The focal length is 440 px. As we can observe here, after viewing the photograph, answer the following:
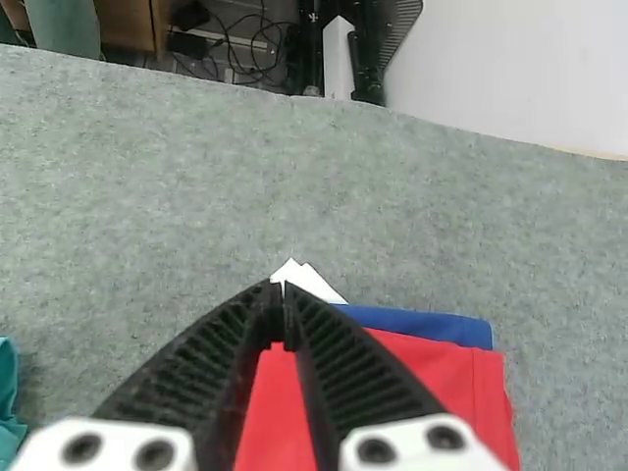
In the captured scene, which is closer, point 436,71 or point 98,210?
point 98,210

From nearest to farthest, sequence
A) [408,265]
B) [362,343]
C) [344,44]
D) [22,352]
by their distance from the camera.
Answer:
[362,343] → [22,352] → [408,265] → [344,44]

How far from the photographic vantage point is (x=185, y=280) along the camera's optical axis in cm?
32.1

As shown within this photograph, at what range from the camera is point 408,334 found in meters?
0.31

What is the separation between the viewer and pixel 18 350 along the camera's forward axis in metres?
0.28

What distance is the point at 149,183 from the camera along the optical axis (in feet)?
1.12

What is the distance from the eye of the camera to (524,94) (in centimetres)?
65.2

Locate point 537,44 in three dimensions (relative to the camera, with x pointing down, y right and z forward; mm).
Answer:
(-262, 324, 634)

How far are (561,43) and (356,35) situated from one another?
62.4 centimetres

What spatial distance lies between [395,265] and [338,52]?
0.90 meters

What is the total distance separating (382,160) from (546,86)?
1.190 feet

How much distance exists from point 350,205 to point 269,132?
0.09m

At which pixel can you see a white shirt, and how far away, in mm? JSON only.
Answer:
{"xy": [306, 278], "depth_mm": 335}

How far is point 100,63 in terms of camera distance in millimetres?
369

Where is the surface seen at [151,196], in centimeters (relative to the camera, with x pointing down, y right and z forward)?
(-2.5, -11.9, 33.8)

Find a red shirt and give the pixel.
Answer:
(432, 383)

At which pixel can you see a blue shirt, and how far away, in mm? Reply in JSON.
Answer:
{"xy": [422, 324], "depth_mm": 315}

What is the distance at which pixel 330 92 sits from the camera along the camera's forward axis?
115.1 centimetres

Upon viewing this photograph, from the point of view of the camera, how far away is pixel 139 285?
0.31m

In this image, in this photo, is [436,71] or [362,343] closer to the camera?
[362,343]
